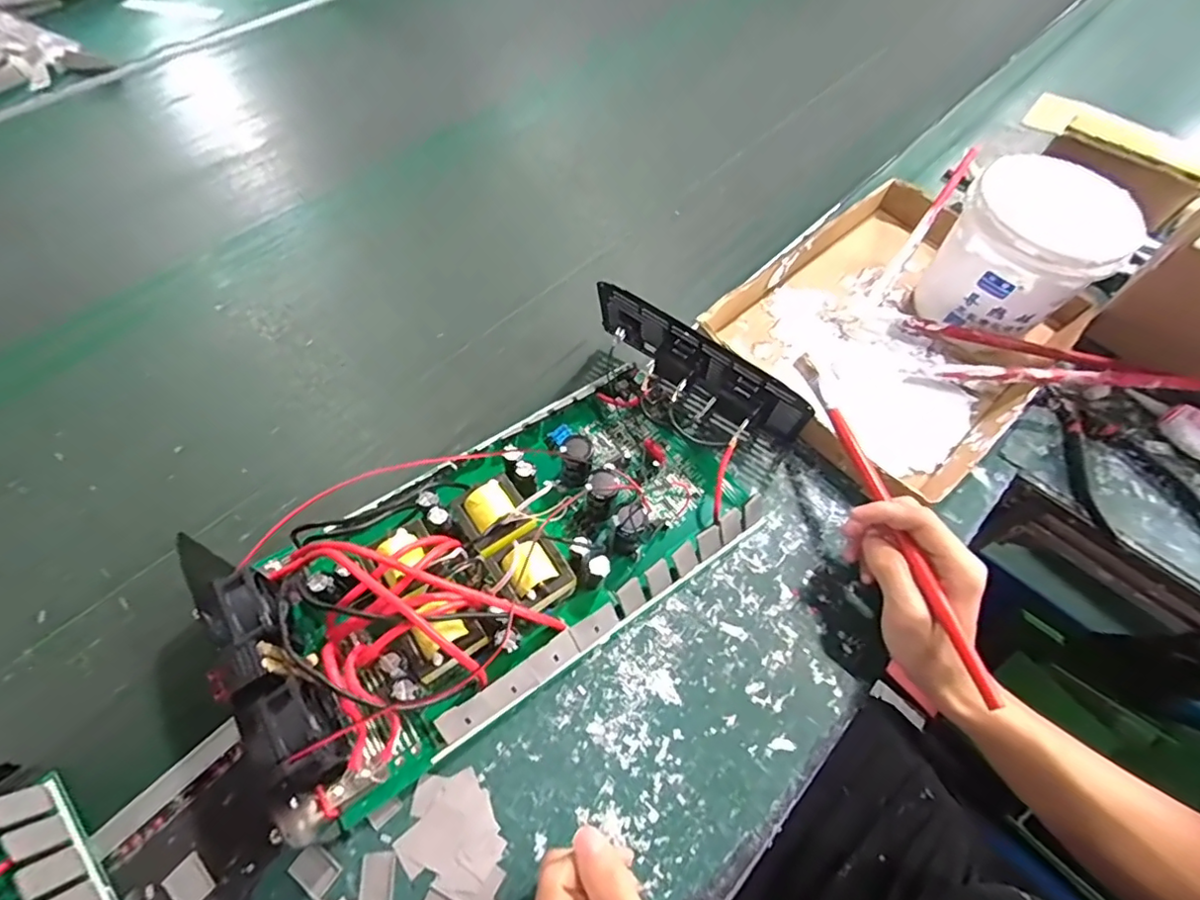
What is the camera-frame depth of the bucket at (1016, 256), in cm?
48.2
